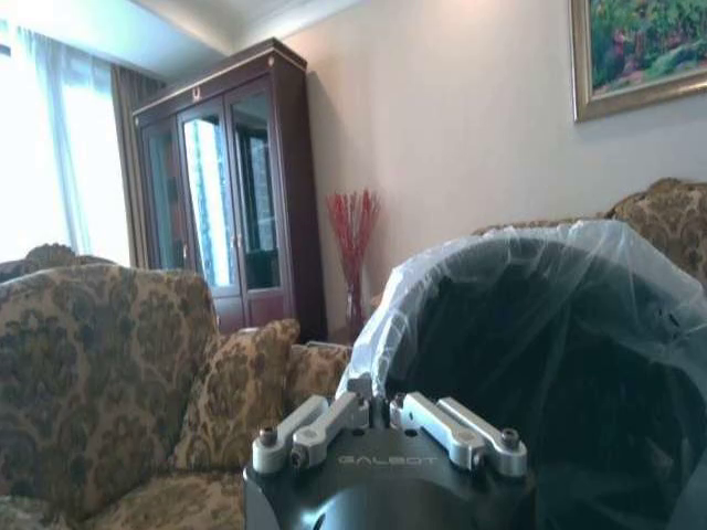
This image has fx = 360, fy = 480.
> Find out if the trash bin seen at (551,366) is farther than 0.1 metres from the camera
yes
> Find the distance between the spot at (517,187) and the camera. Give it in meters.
around 2.31 metres
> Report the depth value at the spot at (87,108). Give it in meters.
around 2.95 metres
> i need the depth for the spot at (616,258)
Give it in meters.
around 0.24 metres
